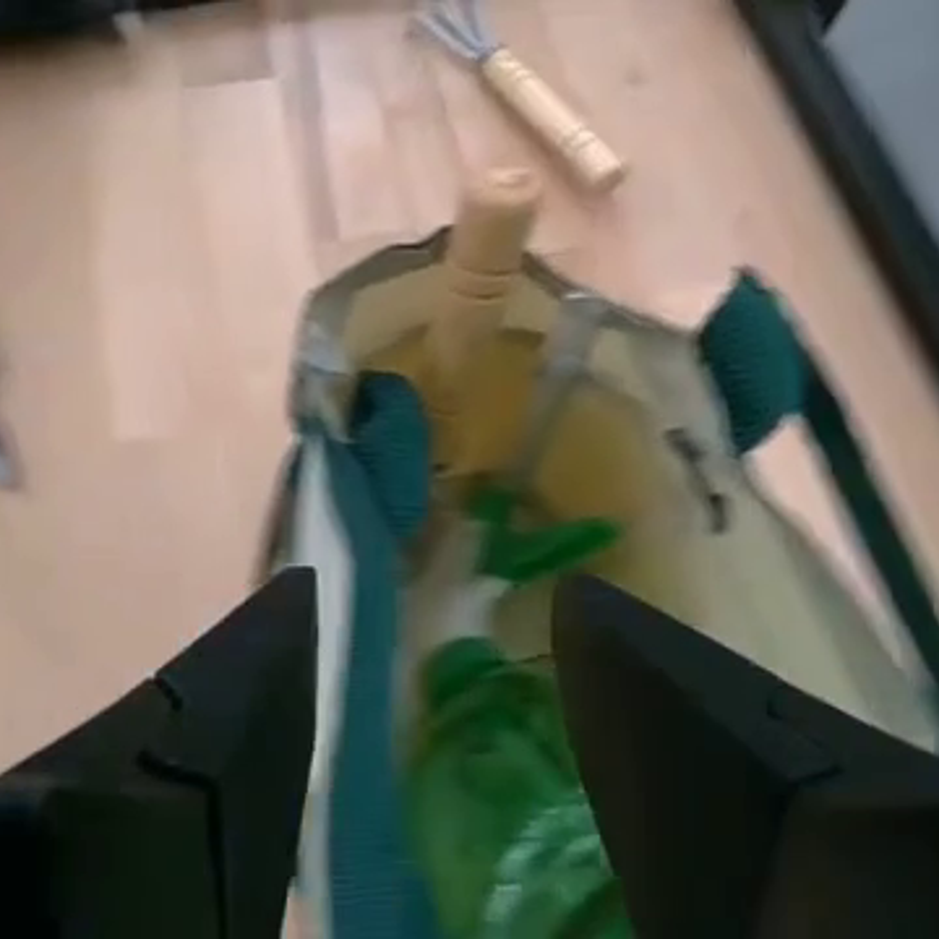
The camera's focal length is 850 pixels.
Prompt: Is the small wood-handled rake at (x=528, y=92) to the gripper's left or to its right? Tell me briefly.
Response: Relative to the gripper, the small wood-handled rake at (x=528, y=92) is on the right.

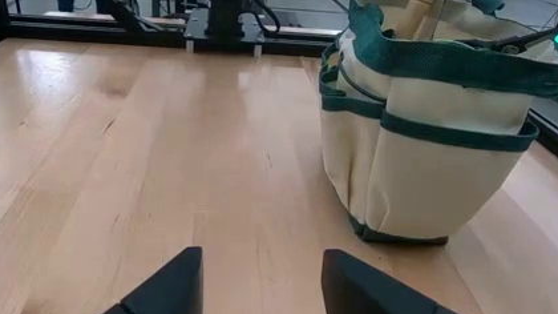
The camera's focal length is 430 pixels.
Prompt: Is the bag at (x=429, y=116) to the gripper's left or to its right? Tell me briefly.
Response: Relative to the gripper, the bag at (x=429, y=116) is on the right.

